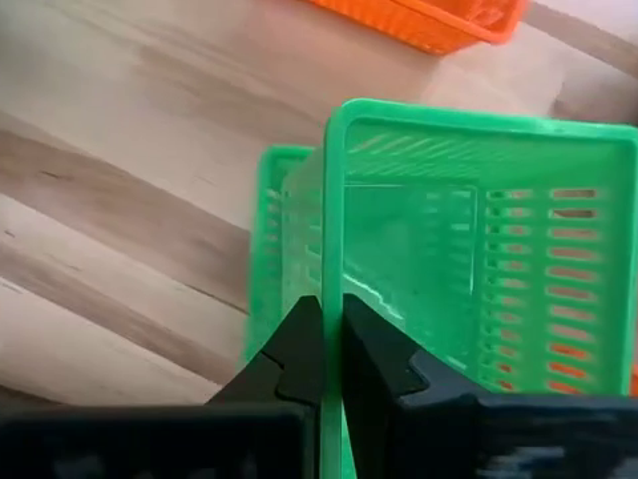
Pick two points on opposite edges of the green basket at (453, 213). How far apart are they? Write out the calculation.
Physical size: about 16.9 cm
Edges: (252, 263), (635, 288)
Size in the image = sqrt((635 - 252)^2 + (288 - 263)^2) = 384 px
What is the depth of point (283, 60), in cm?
24.7
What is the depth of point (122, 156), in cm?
24.8
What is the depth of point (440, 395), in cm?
5.9
